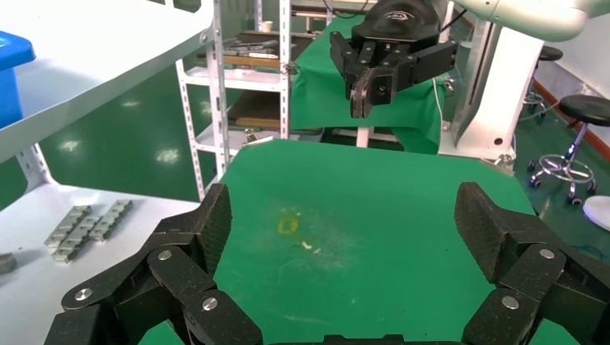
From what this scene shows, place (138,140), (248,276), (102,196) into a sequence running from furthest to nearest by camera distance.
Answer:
(138,140)
(102,196)
(248,276)

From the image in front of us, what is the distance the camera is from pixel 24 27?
1.709 feet

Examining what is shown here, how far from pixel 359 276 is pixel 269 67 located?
53.37 inches

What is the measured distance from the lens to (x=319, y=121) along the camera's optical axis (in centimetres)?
165.8

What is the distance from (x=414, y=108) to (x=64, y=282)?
141.4cm

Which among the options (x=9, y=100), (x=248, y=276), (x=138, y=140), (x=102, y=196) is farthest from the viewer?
(x=138, y=140)

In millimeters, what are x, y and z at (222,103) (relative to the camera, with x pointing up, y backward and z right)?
(136, -706, -163)

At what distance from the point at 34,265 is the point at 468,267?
2.467 ft

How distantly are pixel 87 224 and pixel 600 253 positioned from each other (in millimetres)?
2214

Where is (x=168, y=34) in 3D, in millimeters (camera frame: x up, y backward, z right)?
(216, -560, -212)

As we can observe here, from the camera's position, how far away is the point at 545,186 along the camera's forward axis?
2.187 metres

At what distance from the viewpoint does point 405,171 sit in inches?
31.23

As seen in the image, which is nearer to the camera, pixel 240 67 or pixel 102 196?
pixel 102 196

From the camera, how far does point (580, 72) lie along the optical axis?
269.4cm

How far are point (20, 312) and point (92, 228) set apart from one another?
179 mm

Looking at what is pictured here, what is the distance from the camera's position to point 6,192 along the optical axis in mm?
1931

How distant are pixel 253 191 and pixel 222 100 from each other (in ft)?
0.625

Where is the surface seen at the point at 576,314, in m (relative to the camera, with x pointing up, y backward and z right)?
(-0.040, -0.097, 0.077)

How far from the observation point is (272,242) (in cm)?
57.9

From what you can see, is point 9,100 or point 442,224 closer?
point 9,100

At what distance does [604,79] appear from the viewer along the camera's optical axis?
2.451 meters

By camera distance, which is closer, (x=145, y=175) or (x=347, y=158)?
(x=347, y=158)

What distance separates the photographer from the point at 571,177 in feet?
7.284
